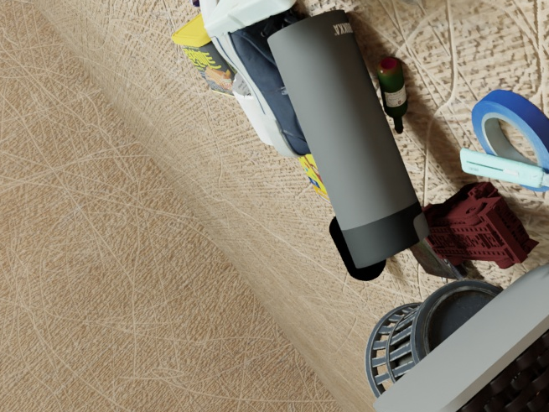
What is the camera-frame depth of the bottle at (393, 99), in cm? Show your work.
Opposite edges: (386, 56), (401, 132)
True size parallel to the image plane ≈ 7.8 cm
Size in the image = √((401 − 386)² + (132 − 56)²) = 77 px
Focal length ≈ 770 px
Depth = focal length × true size ÷ size in the image = 770 × 7.8 ÷ 77 = 78.0 cm
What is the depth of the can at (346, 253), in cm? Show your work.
Opposite edges: (328, 227), (381, 273)
True size parallel to the image plane ≈ 10.6 cm
Size in the image = √((381 − 328)² + (273 − 227)²) = 70 px
Depth = focal length × true size ÷ size in the image = 770 × 10.6 ÷ 70 = 116.6 cm
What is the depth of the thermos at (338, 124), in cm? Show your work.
Opposite edges: (304, 18), (395, 254)
True size parallel to the image plane ≈ 24.9 cm
Size in the image = √((395 − 304)² + (254 − 18)²) = 253 px
Depth = focal length × true size ÷ size in the image = 770 × 24.9 ÷ 253 = 75.8 cm
